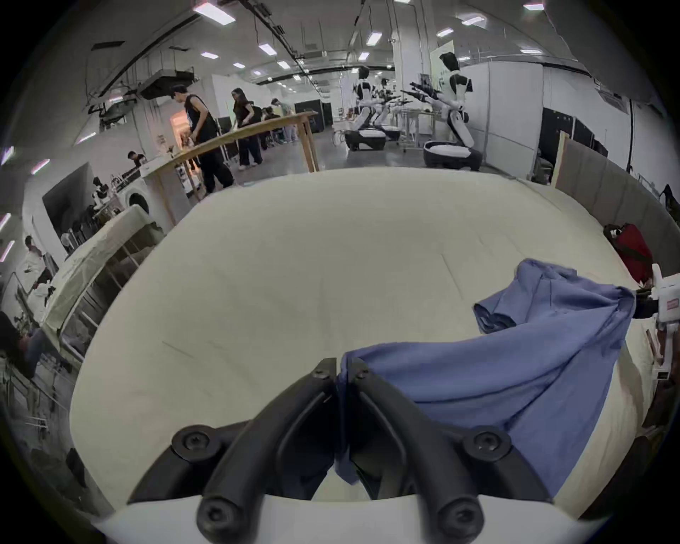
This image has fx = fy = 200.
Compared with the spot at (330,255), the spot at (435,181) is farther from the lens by 26.1 centimetres.
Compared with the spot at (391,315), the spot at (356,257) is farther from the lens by 9.7 centimetres.
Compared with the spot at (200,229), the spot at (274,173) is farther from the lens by 213.8 centimetres.
